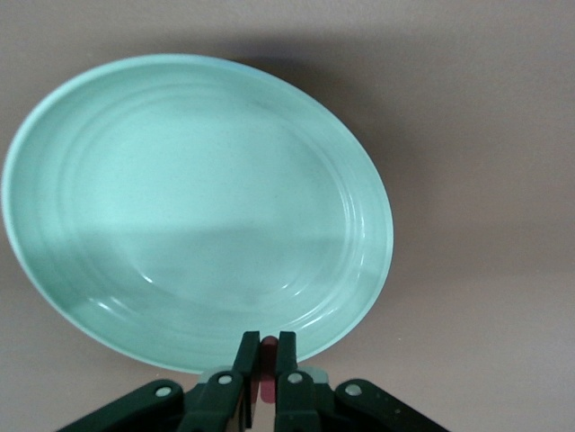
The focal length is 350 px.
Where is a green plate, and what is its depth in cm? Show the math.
Pixel: (107, 181)
Opposite edges: (8, 236), (383, 187)
Size in the image = sqrt((383 - 8)^2 + (236 - 187)^2) = 378 px
Real size ≈ 18.8 cm
Distance from the camera = focal length * real size / size in the image = 350 * 18.8 / 378 = 17.4 cm
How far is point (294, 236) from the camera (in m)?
0.20
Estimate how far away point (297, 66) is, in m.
0.16
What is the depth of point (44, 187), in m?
0.17
